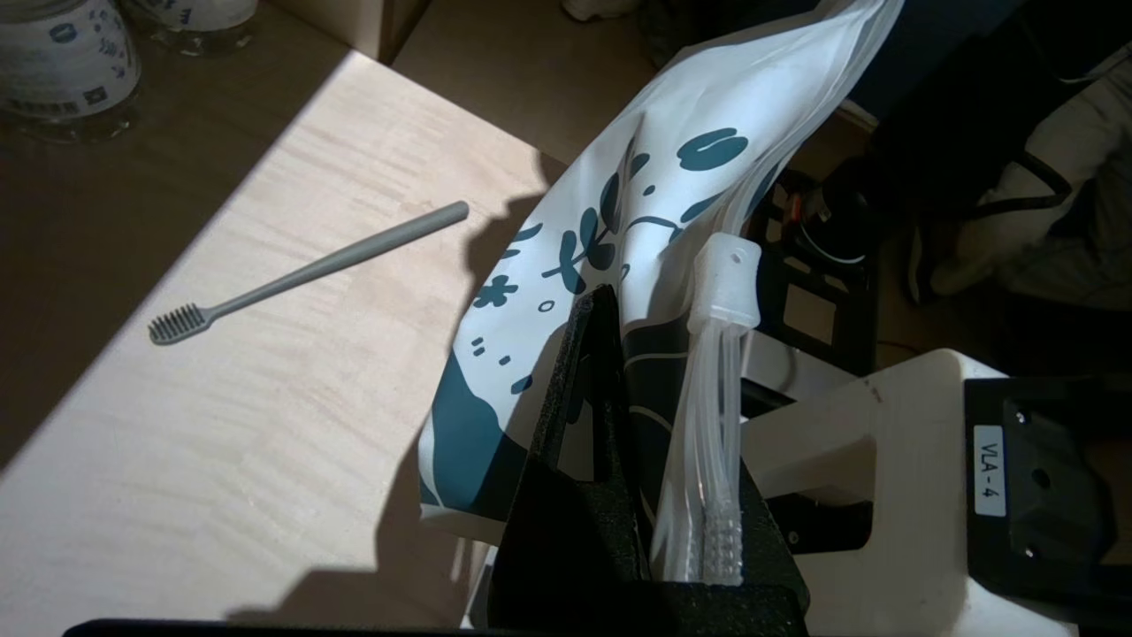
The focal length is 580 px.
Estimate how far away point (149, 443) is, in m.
0.259
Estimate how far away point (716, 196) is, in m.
0.106
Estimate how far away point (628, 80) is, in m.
1.550
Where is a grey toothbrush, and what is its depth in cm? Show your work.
Pixel: (309, 271)
Edge pixels: (149, 337), (465, 202)
Span in the image = √((465 − 149)² + (337 − 202)²) = 344 px
Actual span ≈ 17.8 cm
Distance = focal length × actual span / span in the image = 580 × 17.8 / 344 = 30.0 cm
